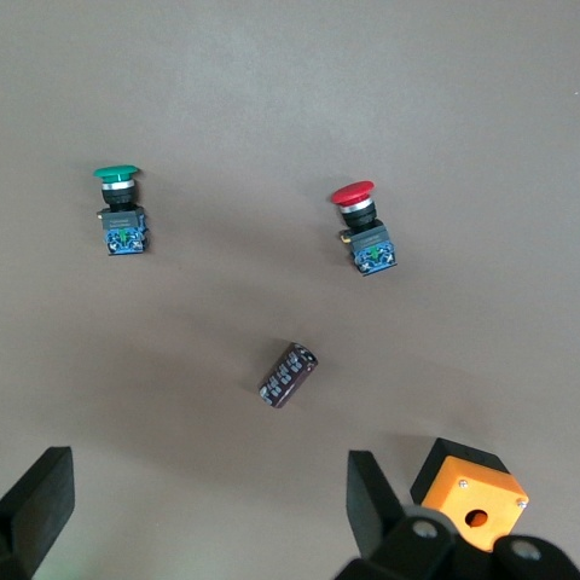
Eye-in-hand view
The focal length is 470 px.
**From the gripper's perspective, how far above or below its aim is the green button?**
up by 9.9 cm

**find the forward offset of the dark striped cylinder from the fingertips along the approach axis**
around 28.9 cm

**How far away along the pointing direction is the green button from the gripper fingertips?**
around 26.9 cm

